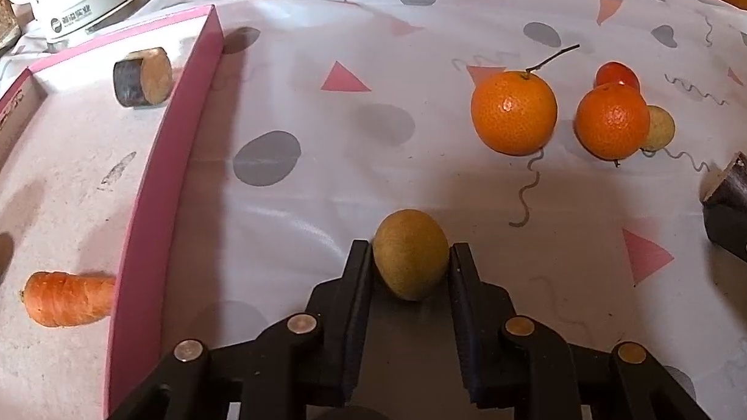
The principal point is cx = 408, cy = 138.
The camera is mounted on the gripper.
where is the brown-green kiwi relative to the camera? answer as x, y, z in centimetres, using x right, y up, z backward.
(0.1, -3.1, -10.4)
